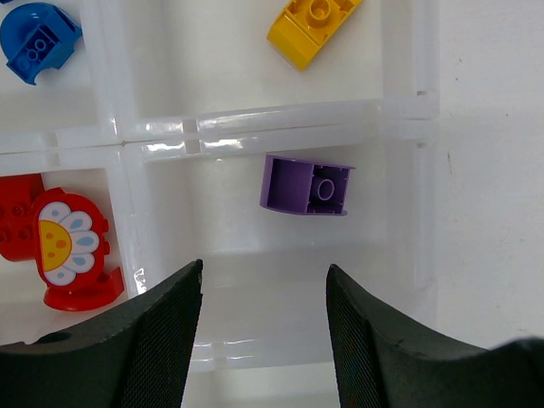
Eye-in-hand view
If you nudge a selection box from the purple two-stud brick seen at <299, 187> to the red lego seen at <9, 196> on this image using arrow keys, do you press right or left? Answer in JSON. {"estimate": "left"}
From the camera's perspective, should a hand pushing the red lego seen at <9, 196> sideways toward the gripper start on its left or right side? Answer in JSON. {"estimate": "left"}
